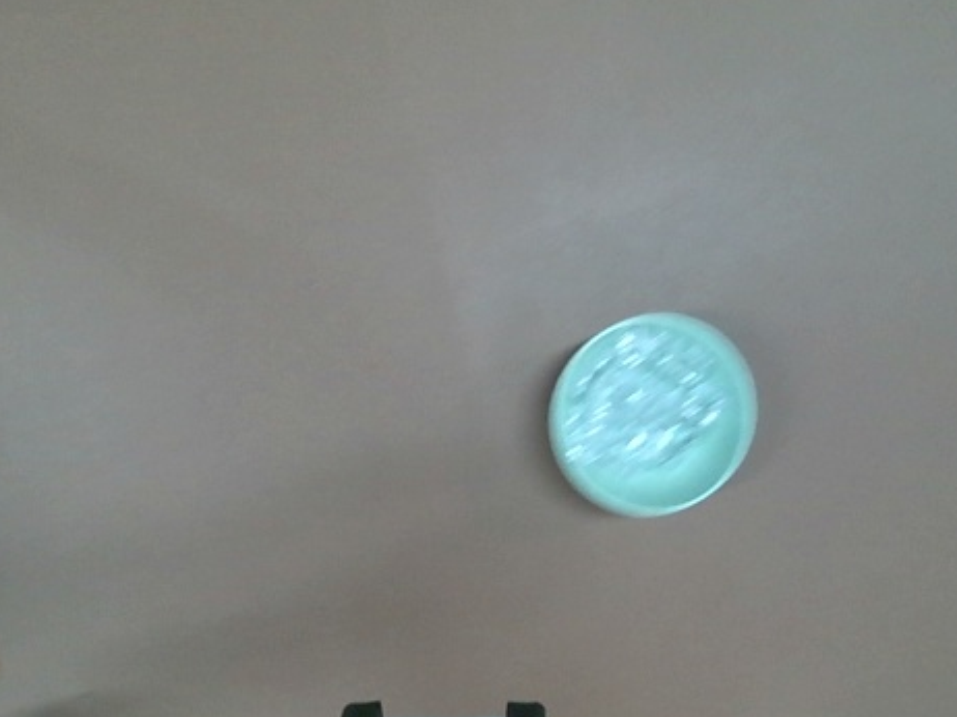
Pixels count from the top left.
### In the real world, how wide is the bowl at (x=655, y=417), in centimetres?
Close to 14.2 centimetres.

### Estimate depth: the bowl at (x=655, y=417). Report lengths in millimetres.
Maybe 567 millimetres.

